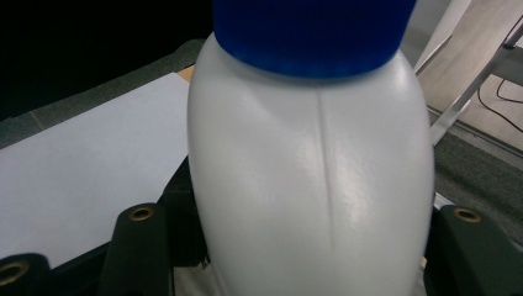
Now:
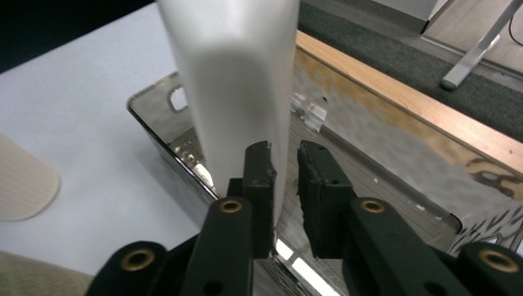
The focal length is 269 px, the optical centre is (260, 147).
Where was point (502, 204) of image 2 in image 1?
out of view
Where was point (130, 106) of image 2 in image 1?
hidden
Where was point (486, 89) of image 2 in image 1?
[461, 149]
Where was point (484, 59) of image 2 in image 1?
[457, 121]
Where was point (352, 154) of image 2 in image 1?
hidden
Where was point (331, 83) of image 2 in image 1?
hidden
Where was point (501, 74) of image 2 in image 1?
[473, 136]
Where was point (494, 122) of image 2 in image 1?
[469, 183]
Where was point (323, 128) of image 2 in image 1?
hidden
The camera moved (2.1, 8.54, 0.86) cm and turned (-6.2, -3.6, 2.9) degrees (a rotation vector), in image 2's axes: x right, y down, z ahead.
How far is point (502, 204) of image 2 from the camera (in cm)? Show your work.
In image 1: out of view, so can't triangulate
Depth by eye ~ 19.3 cm
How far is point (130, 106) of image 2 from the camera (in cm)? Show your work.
In image 1: hidden, so can't triangulate
Depth by eye ~ 21.7 cm
